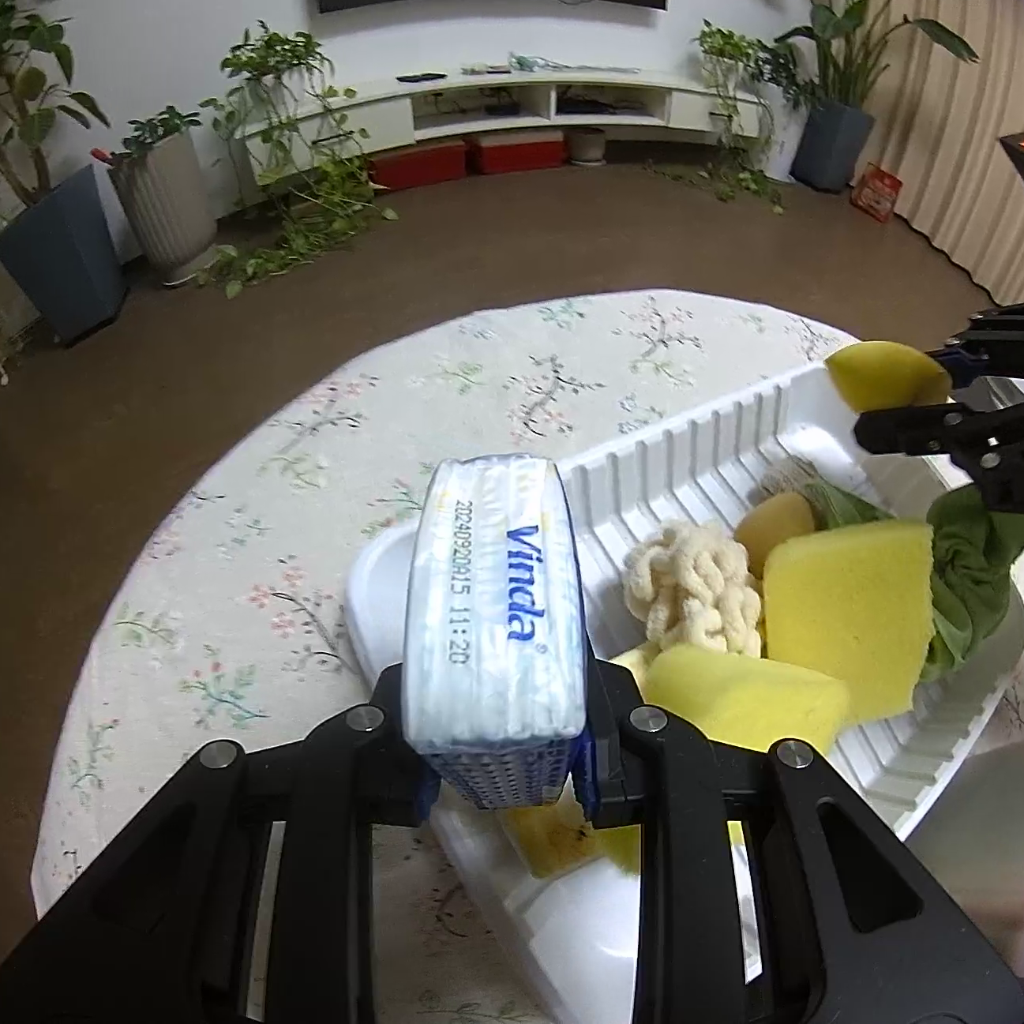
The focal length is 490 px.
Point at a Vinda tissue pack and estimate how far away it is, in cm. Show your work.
Pixel: (496, 622)
Endpoints: (404, 632), (585, 632)
Size in the image = 585 - 404 = 181 px
Real size ≈ 2.7 cm
Distance = focal length * real size / size in the image = 490 * 2.7 / 181 = 7.3 cm
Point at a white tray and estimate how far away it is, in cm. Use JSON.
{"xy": [697, 472], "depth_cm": 21.1}
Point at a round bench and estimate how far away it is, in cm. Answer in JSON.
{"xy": [286, 504], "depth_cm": 20.9}
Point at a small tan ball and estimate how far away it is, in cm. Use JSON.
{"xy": [776, 523], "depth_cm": 16.2}
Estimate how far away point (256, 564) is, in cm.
19.2
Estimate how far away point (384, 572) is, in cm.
16.2
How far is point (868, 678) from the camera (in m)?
0.11
